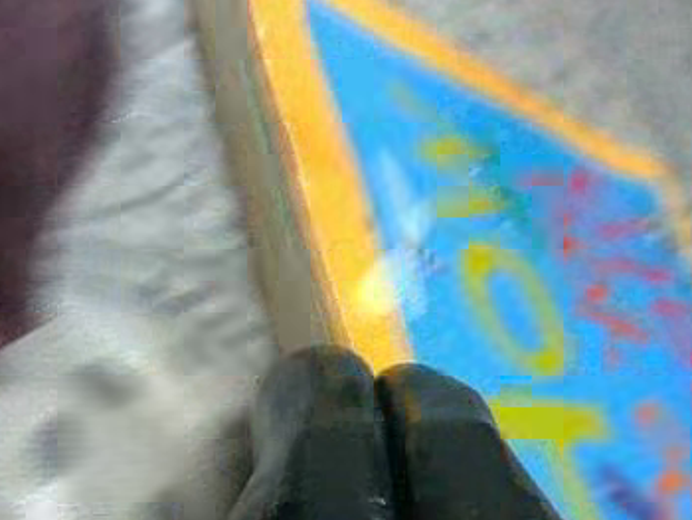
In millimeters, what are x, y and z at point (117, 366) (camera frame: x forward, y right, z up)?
(99, -29, -13)

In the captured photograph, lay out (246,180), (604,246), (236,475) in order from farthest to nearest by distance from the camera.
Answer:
(604,246), (246,180), (236,475)

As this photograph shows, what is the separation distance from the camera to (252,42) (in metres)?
0.142

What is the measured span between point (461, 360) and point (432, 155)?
0.049 metres

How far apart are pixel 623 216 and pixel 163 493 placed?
189 mm

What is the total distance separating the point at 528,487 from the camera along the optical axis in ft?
0.232

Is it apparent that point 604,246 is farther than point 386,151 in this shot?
Yes

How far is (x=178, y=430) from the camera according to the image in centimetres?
10.0

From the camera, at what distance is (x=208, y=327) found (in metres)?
0.116

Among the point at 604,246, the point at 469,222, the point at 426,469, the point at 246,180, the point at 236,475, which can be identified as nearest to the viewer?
the point at 426,469

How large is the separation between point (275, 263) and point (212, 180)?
17 mm

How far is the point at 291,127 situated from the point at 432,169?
0.037 meters

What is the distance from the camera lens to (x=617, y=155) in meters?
0.285

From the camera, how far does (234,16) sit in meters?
0.145

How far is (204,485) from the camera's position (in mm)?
98

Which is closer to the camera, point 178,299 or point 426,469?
point 426,469

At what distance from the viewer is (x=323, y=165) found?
0.136 metres

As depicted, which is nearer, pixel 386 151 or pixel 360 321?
pixel 360 321

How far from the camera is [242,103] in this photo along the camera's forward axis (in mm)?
139

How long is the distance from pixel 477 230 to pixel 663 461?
2.47 inches

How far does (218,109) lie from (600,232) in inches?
4.83

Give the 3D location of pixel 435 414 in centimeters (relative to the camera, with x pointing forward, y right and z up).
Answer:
(7.7, 0.9, -1.5)

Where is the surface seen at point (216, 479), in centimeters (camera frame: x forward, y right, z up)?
(10.0, -1.7, -2.8)
